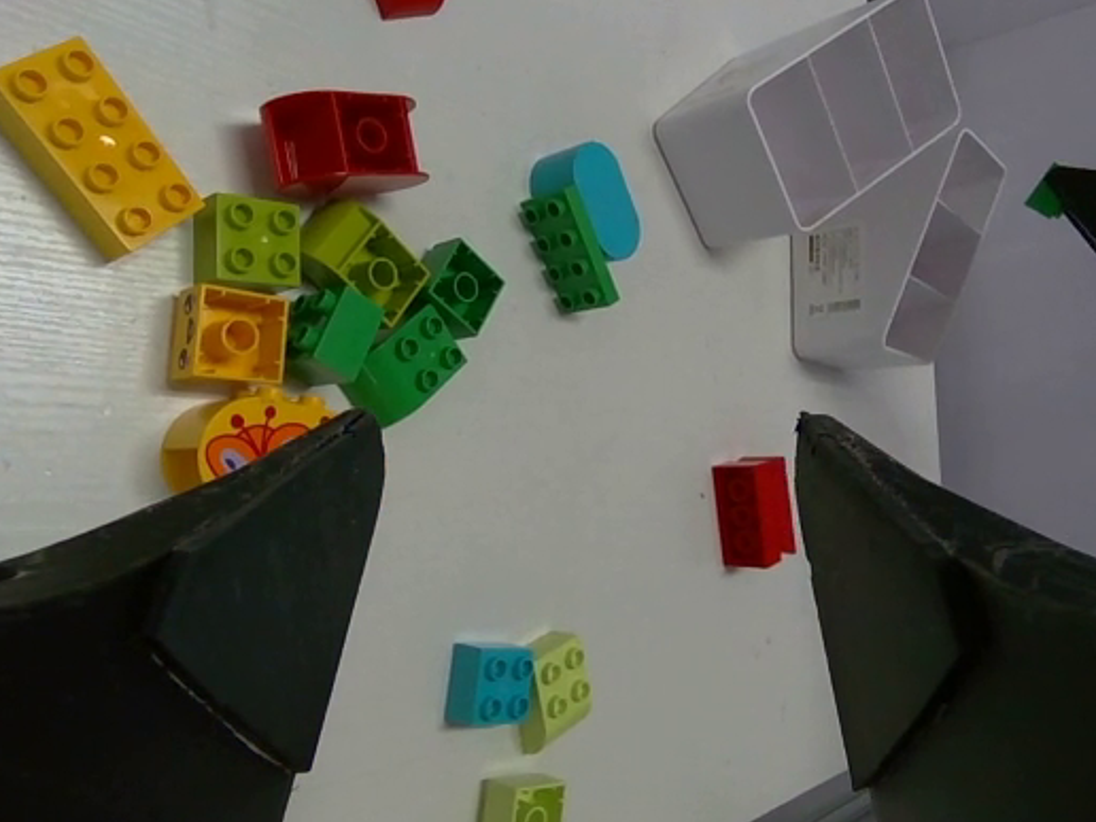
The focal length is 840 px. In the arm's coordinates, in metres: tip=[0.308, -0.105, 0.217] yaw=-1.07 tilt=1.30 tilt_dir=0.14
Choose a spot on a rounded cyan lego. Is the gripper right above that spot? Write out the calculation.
Rounded cyan lego: at (585, 168)
Going straight down, the gripper lands at: (129, 479)
Error right in the image: about 0.179 m
Error up in the image: about 0.163 m
Image right, in the arm's axes = (cos(yaw), sin(yaw)) = (cos(-1.07), sin(-1.07)) = (0.480, -0.877)
Image up, in the arm's axes = (-sin(yaw), cos(yaw)) = (0.877, 0.480)
Move = error right * image right + error up * image up = 0.179 * (0.480, -0.877) + 0.163 * (0.877, 0.480) = (0.229, -0.079) m
Target = tip + move = (0.308, -0.105) + (0.229, -0.079) = (0.537, -0.184) m
Distance to move = sqrt(0.229^2 + (-0.079)^2) = 0.242 m
Lined up (within 0.02 m)? 0.242 >= 0.02, so no
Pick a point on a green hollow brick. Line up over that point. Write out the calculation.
Green hollow brick: at (245, 238)
Going straight down, the gripper lands at: (129, 479)
Error right in the image: about 0.019 m
Error up in the image: about 0.085 m
Image right, in the arm's axes = (cos(yaw), sin(yaw)) = (cos(-1.07), sin(-1.07)) = (0.480, -0.877)
Image up, in the arm's axes = (-sin(yaw), cos(yaw)) = (0.877, 0.480)
Move = error right * image right + error up * image up = 0.019 * (0.480, -0.877) + 0.085 * (0.877, 0.480) = (0.084, 0.024) m
Target = tip + move = (0.308, -0.105) + (0.084, 0.024) = (0.392, -0.081) m
Distance to move = sqrt(0.084^2 + 0.024^2) = 0.087 m
Lined up already (within 0.02 m)? 0.087 >= 0.02, so no
